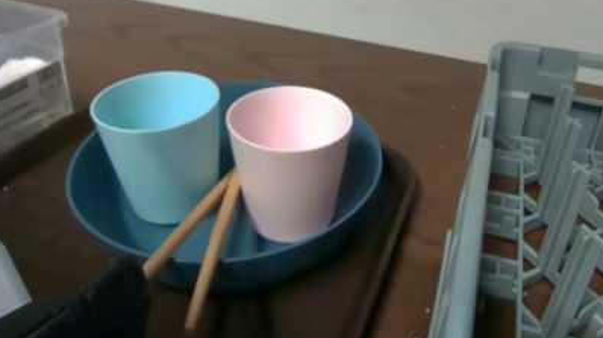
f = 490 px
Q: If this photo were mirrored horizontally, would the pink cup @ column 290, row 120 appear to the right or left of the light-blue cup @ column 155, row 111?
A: left
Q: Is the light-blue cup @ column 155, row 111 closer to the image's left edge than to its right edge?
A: yes
